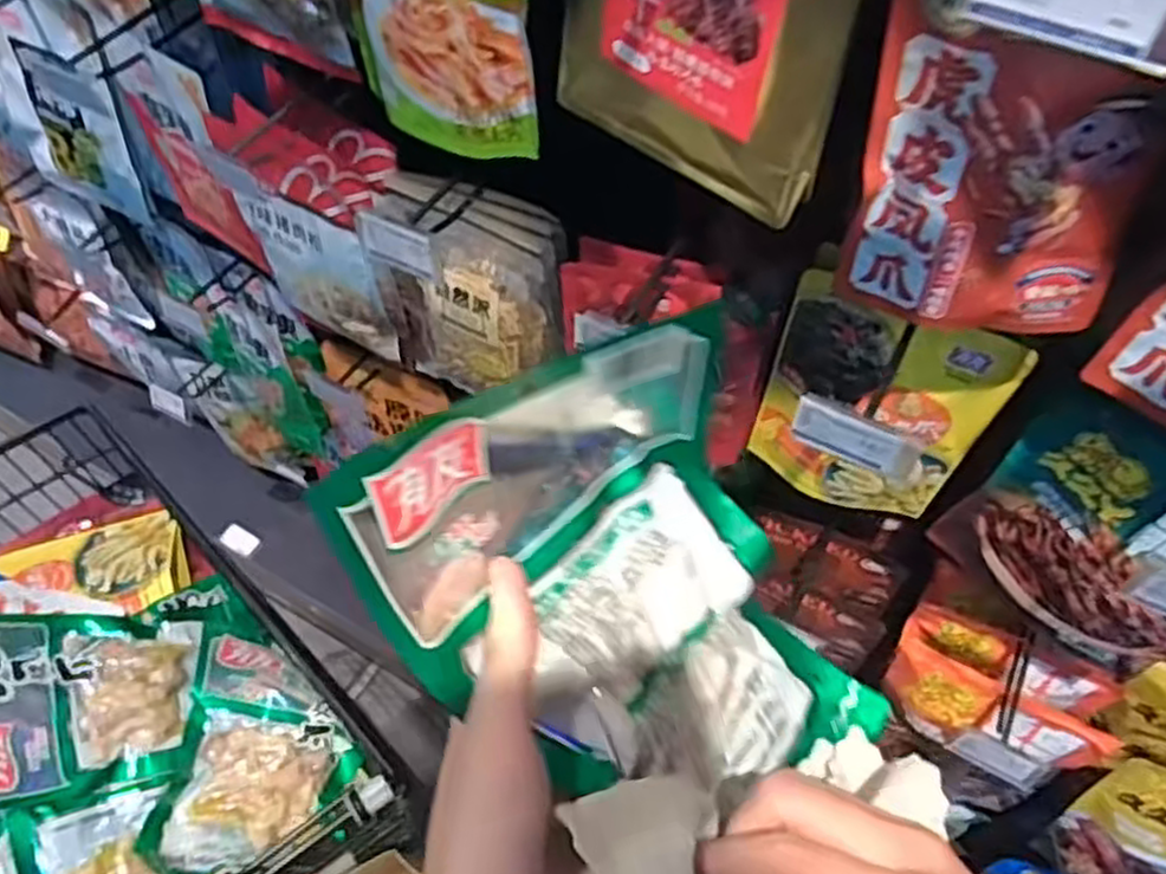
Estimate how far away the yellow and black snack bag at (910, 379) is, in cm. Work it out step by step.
Opposite edges: (797, 287), (1029, 377)
True size ≈ 21.1 cm
Size in pixels = sqrt((1029 - 797)^2 + (377 - 287)^2) = 249 px
Focal length ≈ 880 px
Depth = focal length * true size / size in pixels = 880 * 21.1 / 249 = 74.6 cm
